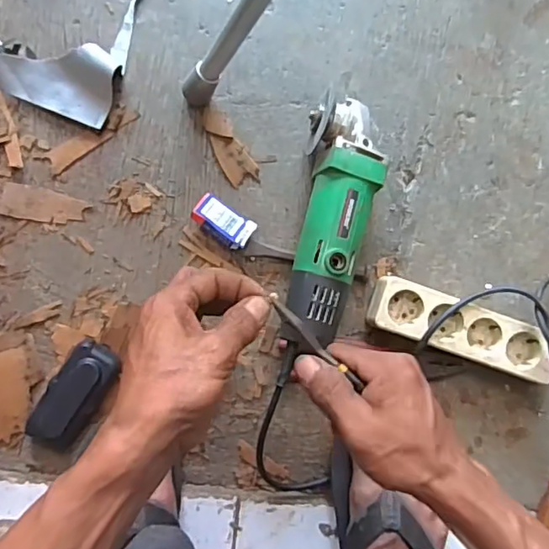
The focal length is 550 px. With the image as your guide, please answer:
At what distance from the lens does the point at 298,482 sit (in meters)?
0.599

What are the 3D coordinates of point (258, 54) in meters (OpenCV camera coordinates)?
(-0.018, -0.244, 0.591)

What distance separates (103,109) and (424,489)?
46.6 centimetres

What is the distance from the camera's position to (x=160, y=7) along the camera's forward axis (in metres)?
0.587

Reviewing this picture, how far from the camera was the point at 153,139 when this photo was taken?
584 mm

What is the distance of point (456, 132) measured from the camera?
60.8 centimetres

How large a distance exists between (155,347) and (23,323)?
0.306 meters

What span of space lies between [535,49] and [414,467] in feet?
1.688

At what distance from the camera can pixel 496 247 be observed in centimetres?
60.9

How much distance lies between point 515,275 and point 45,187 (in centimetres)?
52.1

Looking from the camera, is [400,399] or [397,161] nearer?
[400,399]

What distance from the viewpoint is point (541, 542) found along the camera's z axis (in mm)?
337

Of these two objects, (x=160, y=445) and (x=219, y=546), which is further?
(x=219, y=546)

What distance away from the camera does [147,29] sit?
1.922 ft

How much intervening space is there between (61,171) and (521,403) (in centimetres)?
55.9

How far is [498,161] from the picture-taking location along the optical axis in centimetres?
60.9

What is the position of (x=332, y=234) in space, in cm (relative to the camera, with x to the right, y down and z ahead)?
(5.6, -3.8, 52.3)

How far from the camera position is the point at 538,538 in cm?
34.0

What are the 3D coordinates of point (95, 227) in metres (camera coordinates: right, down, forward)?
(-0.189, -0.050, 0.579)

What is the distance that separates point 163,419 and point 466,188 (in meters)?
0.442
